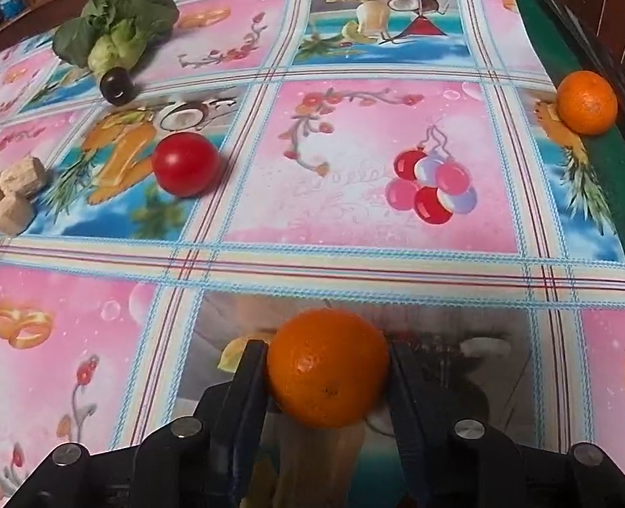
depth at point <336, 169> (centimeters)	18.3
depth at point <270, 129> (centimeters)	20.9
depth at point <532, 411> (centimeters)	10.9
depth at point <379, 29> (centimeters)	26.5
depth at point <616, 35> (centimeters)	77.7
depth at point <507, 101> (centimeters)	20.0
